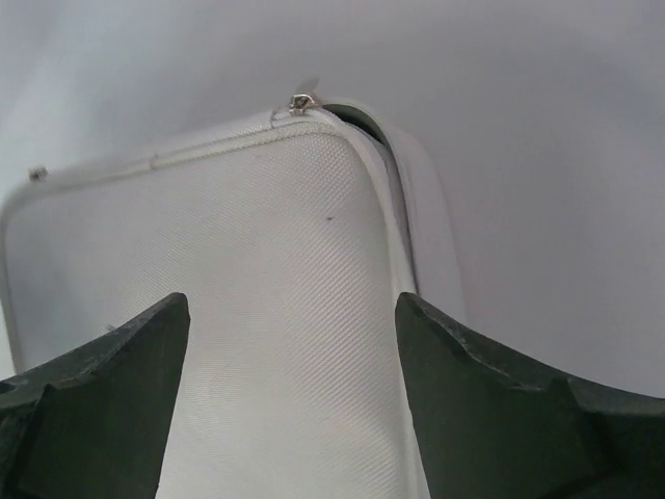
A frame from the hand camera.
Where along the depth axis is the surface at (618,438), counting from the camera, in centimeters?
5.1 cm or so.
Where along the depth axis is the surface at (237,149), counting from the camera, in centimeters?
18.6 cm or so.
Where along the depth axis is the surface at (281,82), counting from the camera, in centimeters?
28.2 cm or so.
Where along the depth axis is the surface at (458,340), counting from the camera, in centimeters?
10.2 cm or so.
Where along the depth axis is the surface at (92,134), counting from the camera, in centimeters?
35.1 cm or so.
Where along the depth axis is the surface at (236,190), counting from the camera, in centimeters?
18.7 cm or so.
